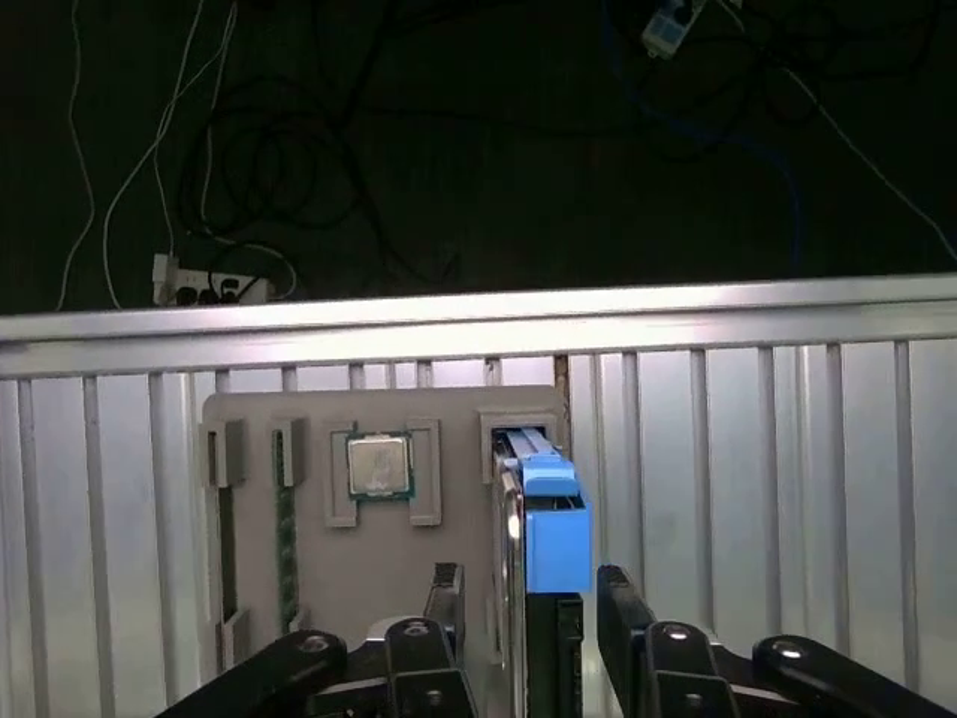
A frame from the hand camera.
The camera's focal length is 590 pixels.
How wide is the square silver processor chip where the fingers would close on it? About 1.3 inches, judging by the image.
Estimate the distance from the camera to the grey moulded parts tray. I'd estimate 13.0 inches.
